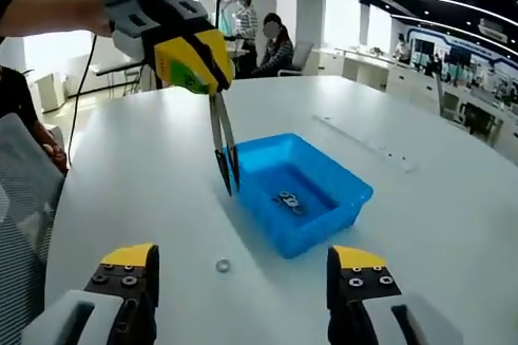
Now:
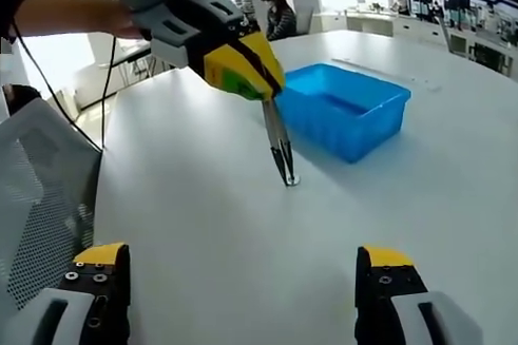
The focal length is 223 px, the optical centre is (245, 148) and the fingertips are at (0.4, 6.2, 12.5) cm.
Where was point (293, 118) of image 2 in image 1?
[244, 196]
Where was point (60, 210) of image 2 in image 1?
[24, 231]
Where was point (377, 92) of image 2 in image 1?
[339, 182]
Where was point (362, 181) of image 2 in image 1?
[296, 282]
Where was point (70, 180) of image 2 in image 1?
[35, 199]
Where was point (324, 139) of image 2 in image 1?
[267, 228]
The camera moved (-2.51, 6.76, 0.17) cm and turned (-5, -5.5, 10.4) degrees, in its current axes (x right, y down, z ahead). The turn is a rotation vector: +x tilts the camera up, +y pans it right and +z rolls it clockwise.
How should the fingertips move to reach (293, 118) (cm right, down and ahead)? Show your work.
Same point in image 1: (244, 196)
Lens distortion: small
With the camera's turn undone = (244, 196) rotated by (5, 5.5, -10.4) degrees = (272, 174)
Shift in y = 174 - 118 = 56 px
Pixels from centre = 174 - 148 = 26 px
Depth = (focal length * move down - pixels from centre * move ahead) / shift = (223 * 6.76 - 26 * 0.17) / 56 = (1507.48 - 4.42) / 56 = 1503.06 / 56 = 26.8 cm
Right of the camera: about 6.0 cm
Down from the camera: about -3.7 cm
Offset = (right, down, depth) - fingertips = (6.0, -3.7, 26.8) - (0.4, 6.2, 12.5) = (5.6, -9.9, 14.3) cm
Is that point where the fingertips would close? no
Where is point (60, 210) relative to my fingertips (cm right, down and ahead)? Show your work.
Same point in image 1: (24, 231)
Lens distortion: too large to triangulate
Depth by eye: about 18.5 cm
Right of the camera: about -21.4 cm
Down from the camera: about 7.2 cm
Offset = (right, down, depth) - fingertips = (-21.4, 7.2, 18.5) - (0.4, 6.2, 12.5) = (-21.8, 1.0, 6.0) cm
Is that point where the fingertips would close? no
